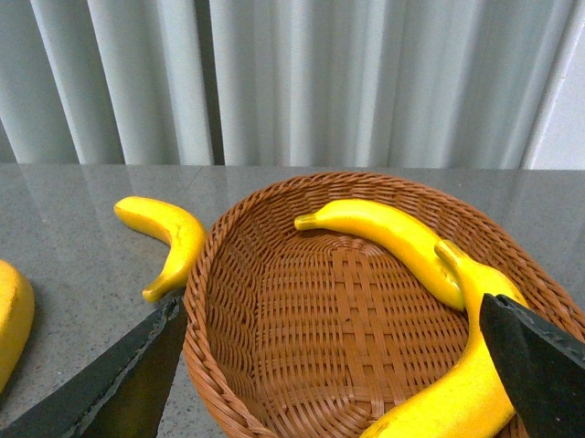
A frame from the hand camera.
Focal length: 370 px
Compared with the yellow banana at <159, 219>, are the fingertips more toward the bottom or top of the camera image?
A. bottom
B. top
A. bottom
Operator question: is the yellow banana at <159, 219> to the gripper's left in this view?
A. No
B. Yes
B. Yes
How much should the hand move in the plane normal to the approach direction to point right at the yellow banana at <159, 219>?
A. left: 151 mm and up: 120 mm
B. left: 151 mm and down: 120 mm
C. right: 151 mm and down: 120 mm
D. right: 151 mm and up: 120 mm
B. left: 151 mm and down: 120 mm
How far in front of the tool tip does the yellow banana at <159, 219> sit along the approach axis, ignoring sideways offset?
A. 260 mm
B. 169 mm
A. 260 mm
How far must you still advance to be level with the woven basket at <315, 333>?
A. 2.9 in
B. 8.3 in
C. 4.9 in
C. 4.9 in
